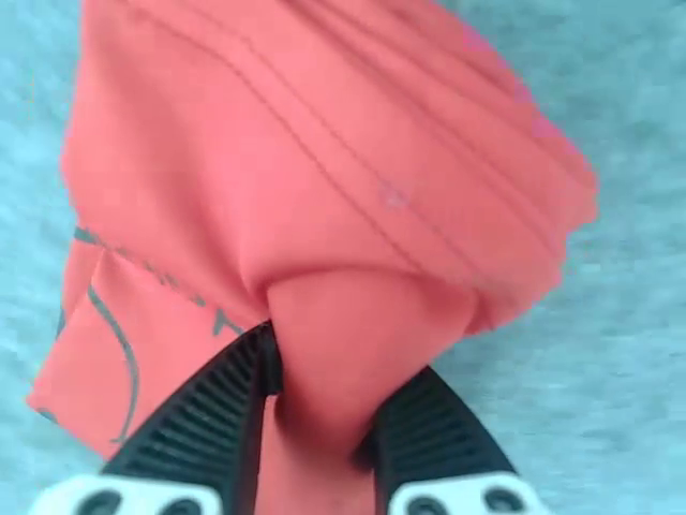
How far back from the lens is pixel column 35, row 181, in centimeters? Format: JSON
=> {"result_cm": 15.5}
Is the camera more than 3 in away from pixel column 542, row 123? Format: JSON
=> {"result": true}
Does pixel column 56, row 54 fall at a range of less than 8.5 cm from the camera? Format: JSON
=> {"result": false}
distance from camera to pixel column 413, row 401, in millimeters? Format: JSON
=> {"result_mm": 100}
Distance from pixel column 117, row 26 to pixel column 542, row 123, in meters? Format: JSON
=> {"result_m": 0.125}
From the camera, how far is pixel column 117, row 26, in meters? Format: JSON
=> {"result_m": 0.132}
